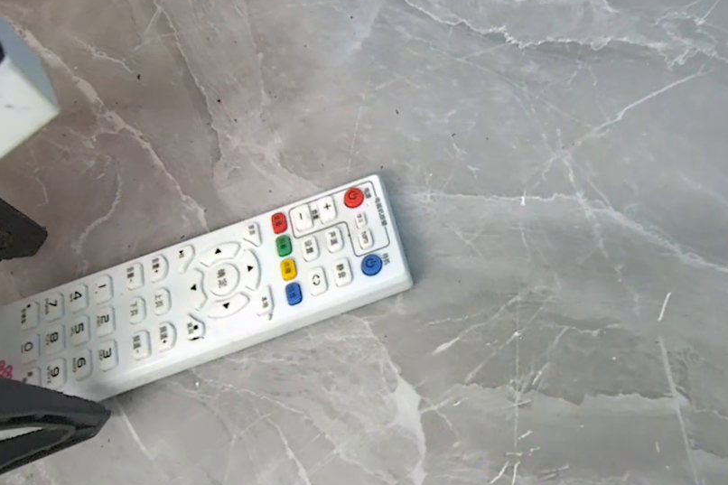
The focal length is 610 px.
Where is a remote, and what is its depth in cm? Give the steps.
Pixel: (304, 263)
Edges: (167, 247), (208, 359)
Apparent size = √((208 − 167)² + (359 − 247)²) = 119 px
Actual size ≈ 5.1 cm
Depth = focal length × actual size ÷ apparent size = 610 × 5.1 ÷ 119 = 26.1 cm
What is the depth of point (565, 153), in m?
0.266
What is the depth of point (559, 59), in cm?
28.4
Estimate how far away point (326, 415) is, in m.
0.242
